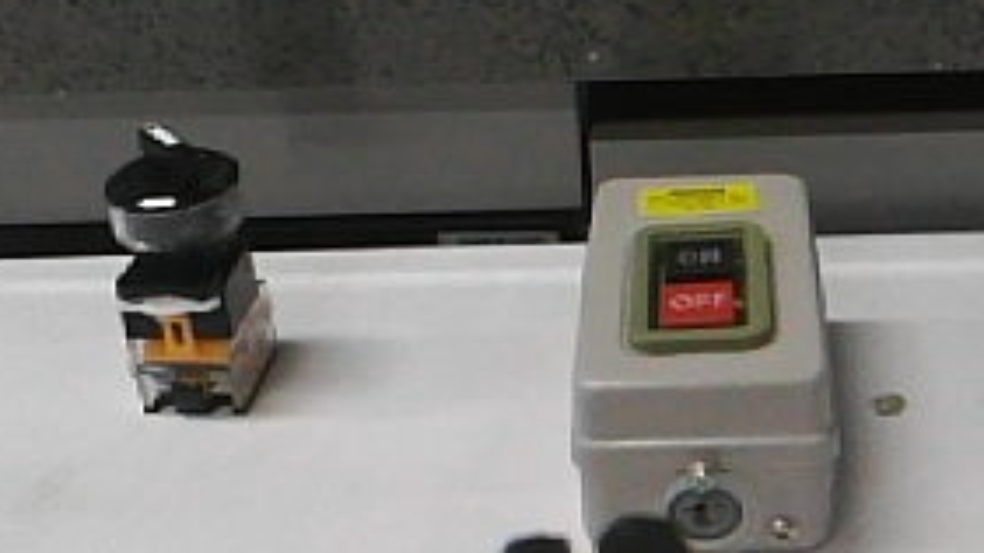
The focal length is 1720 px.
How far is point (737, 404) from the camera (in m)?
0.374
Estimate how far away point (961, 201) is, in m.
0.525
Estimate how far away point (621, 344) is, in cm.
38.9
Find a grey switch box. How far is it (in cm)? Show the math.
Position in the image: (705, 372)
Edge pixels: (576, 365), (828, 365)
Span in the image = 828 - 576 = 252 px
True span ≈ 5.6 cm
Depth = focal length * true span / span in the image = 1720 * 5.6 / 252 = 38.2 cm
